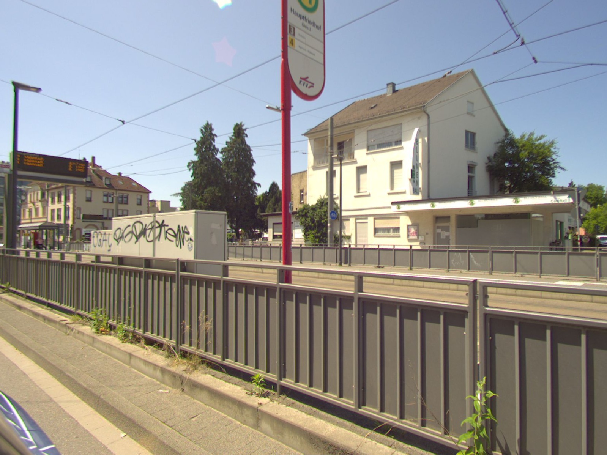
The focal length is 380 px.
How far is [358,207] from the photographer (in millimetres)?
28922

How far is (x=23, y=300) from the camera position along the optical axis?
7.43 meters

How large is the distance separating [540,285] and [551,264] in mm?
2782

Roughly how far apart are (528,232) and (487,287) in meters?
14.0

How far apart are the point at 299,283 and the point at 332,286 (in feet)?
4.26

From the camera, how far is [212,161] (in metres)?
48.8

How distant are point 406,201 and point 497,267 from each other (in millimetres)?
12032

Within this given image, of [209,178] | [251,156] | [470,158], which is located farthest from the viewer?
[251,156]

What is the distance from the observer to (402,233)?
86.5 ft

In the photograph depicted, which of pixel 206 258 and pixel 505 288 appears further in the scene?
pixel 505 288

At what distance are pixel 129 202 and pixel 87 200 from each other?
772 cm

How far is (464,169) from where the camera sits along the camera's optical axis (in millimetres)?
27850

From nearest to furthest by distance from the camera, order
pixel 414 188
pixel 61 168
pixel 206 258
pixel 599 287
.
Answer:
1. pixel 206 258
2. pixel 599 287
3. pixel 61 168
4. pixel 414 188

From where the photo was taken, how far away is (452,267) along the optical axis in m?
13.1

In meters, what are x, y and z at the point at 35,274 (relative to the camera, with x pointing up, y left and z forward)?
(-0.84, 4.86, 7.06)

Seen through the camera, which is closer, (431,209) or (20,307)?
(20,307)

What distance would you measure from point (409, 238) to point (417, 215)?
1.63 m

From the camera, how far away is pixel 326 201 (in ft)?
101

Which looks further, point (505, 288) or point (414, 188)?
point (414, 188)

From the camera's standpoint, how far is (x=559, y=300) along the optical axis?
8521mm

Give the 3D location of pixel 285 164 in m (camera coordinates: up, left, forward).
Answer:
(0.49, 0.14, 3.07)

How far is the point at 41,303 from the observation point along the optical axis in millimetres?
7023

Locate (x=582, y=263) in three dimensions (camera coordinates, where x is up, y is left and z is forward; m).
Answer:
(-0.99, -7.97, 10.55)
